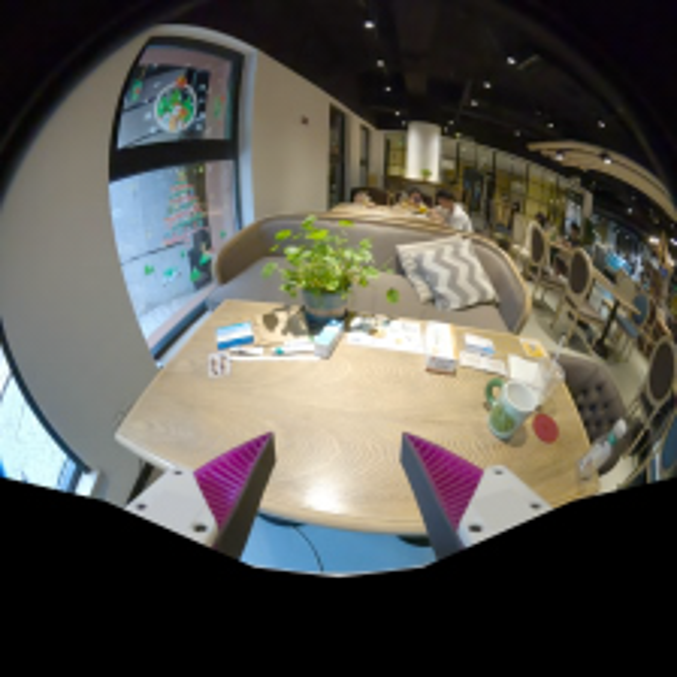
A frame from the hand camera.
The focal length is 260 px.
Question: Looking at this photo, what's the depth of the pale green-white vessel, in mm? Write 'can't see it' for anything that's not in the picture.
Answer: 462

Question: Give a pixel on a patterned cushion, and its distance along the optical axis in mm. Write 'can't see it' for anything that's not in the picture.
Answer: (451,273), 1319mm

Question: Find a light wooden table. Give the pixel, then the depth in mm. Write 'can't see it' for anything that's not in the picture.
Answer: (349,424), 499mm

